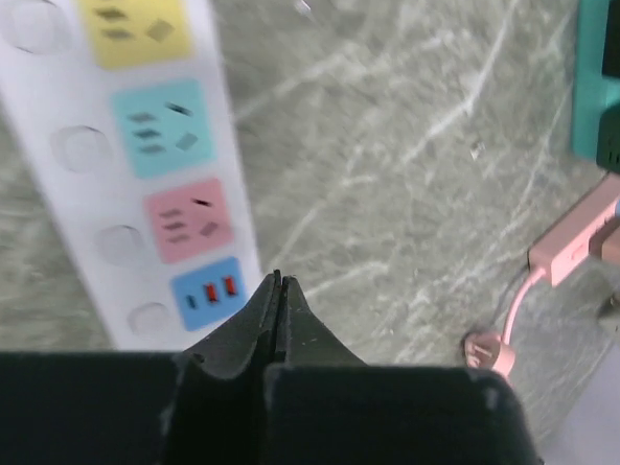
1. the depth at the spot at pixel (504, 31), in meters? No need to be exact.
The spot at pixel (504, 31) sits about 0.28 meters away.
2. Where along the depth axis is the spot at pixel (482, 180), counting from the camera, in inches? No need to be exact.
Close to 13 inches.
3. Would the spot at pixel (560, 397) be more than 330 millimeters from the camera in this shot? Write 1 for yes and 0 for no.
1
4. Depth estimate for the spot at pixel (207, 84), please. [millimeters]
Estimated at 177 millimeters.
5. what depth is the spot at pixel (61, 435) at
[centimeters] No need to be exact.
About 3 centimeters.
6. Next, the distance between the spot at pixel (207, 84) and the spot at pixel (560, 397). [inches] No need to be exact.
Roughly 30 inches in a straight line.
